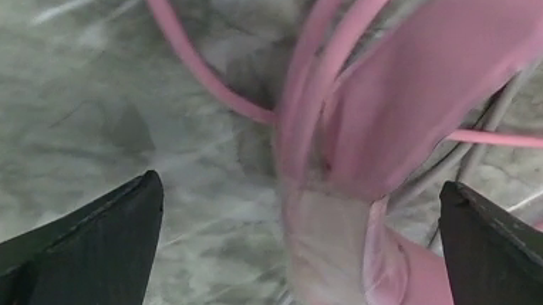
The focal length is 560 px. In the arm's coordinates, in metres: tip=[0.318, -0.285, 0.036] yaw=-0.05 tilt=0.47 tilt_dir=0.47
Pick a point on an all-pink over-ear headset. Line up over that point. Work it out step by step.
All-pink over-ear headset: at (357, 126)
Where the gripper would land: (300, 190)
Gap right in the image ≈ 0.016 m
Gap up in the image ≈ 0.017 m
Image right, in the arm's axes = (cos(yaw), sin(yaw)) = (cos(-0.05), sin(-0.05)) = (0.999, -0.050)
Image up, in the arm's axes = (-sin(yaw), cos(yaw)) = (0.050, 0.999)
Move = gap right × image right + gap up × image up = 0.016 × (0.999, -0.050) + 0.017 × (0.050, 0.999) = (0.017, 0.016) m
Target = tip + move = (0.318, -0.285) + (0.017, 0.016) = (0.335, -0.269) m
Distance to move = √(0.017² + 0.016²) = 0.023 m
Already lined up (within 0.02 m)? 0.023 ≥ 0.02, so no
